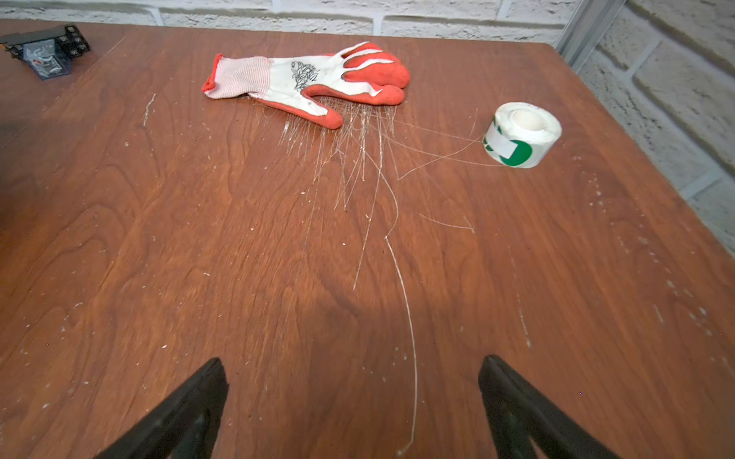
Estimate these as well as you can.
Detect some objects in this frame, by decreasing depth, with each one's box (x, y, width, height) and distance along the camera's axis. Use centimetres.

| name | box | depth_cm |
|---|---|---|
| red and white glove | [202, 42, 208, 87] | 28.0 |
| white sticker roll | [483, 102, 79, 66] | 21.8 |

